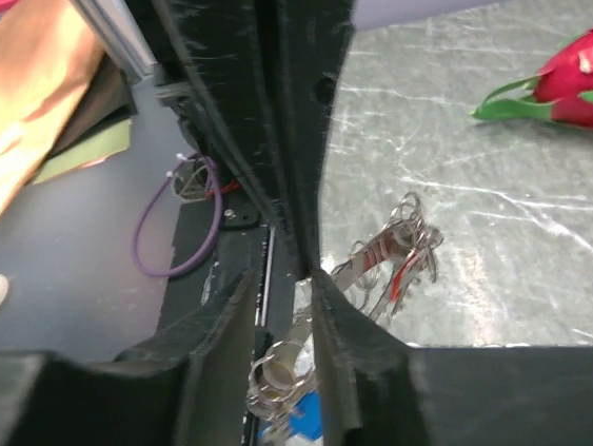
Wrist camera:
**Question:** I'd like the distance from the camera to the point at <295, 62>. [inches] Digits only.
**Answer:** 4.6

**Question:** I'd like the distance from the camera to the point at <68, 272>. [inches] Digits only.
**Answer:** 21.4

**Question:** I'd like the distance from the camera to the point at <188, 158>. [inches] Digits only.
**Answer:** 23.3

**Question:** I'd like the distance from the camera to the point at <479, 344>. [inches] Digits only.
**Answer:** 14.2

